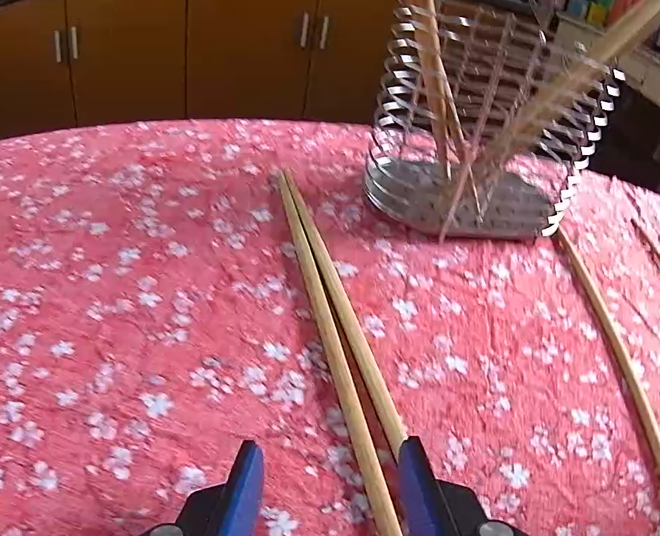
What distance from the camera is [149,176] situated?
0.274m

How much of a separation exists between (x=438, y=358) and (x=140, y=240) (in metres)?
0.164

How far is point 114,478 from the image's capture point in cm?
12.7

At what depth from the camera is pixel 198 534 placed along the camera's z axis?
0.072 m

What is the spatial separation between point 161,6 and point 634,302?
4.362 ft

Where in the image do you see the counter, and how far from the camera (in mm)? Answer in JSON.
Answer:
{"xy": [13, 341], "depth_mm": 162}

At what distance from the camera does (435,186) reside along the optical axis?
244 mm

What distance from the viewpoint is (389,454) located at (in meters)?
0.150

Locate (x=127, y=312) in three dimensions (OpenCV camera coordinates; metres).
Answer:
(-0.091, 0.018, 0.184)

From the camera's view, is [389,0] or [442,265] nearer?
[442,265]

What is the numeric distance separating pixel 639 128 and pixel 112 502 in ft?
6.014

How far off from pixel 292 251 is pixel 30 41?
1.399m

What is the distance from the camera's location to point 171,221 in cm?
23.9

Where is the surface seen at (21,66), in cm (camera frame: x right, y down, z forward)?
(-96.9, -69.5, 105.0)

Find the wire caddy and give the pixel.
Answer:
(485, 112)

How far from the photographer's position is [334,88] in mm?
1332

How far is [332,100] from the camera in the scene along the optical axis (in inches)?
53.58

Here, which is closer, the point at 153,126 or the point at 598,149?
the point at 153,126
